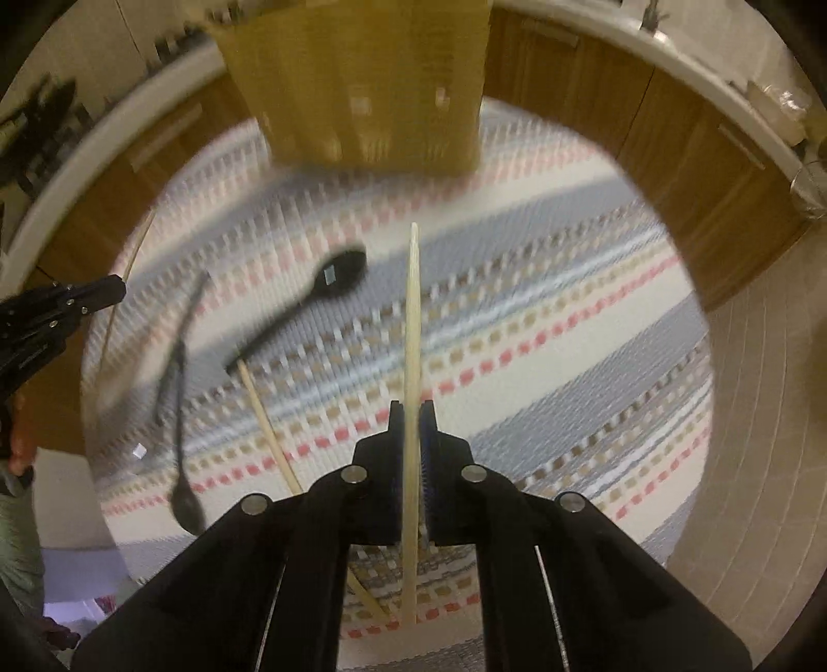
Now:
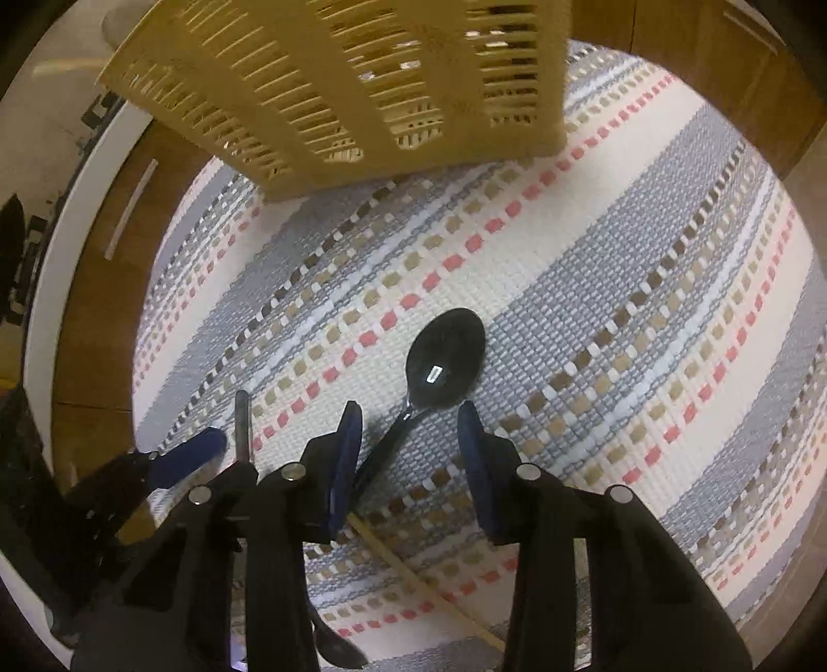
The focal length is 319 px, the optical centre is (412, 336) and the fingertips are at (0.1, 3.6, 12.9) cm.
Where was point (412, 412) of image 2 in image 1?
[308, 301]
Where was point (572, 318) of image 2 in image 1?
[427, 272]
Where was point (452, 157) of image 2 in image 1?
[391, 164]
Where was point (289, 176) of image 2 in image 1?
[293, 149]
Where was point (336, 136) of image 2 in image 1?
[326, 131]
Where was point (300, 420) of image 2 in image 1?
[239, 300]
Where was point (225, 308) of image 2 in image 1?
[216, 220]
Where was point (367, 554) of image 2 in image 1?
[242, 403]
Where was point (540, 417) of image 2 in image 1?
[386, 322]
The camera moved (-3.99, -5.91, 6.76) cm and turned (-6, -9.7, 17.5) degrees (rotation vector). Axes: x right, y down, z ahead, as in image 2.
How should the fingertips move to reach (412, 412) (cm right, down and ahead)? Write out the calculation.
Match in image 1: (308, 301)
Lens distortion: small
Corrected for the turn = (308, 301) rotated by (6, 9.7, -17.5) degrees = (353, 293)
Disparity in y = 293 - 412 = -119 px
Pixels from centre = 293 - 336 = -43 px
Depth = (focal length * move down - pixels from centre * move ahead) / disparity = (319 * (-5.91) - (-43) * 6.76) / (-119) = (-1885.29 - (-290.68)) / (-119) = -1594.61 / (-119) = 13.4 cm
Right of the camera = (x - centre x) * depth / focal length = (412 - 412) * 13.4 / 319 = 0.0 cm
Down from the camera = (y - centre y) * depth / focal length = (412 - 336) * 13.4 / 319 = 3.2 cm
Offset = (right, down, depth) - fingertips = (0.0, 3.2, 13.4) - (0.1, 3.6, 12.9) = (-0.1, -0.4, 0.5) cm
Would closing now pinch that exact spot? maybe
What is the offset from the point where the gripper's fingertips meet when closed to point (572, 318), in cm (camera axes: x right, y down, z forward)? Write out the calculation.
Match in image 1: (427, 272)
Lens distortion: too large to triangulate
Estimated depth: about 11.6 cm
Right of the camera: about 6.4 cm
Down from the camera: about -0.7 cm
Offset = (right, down, depth) - fingertips = (6.4, -0.7, 11.6) - (0.1, 3.6, 12.9) = (6.3, -4.3, -1.3) cm
Would closing now pinch that exact spot? no
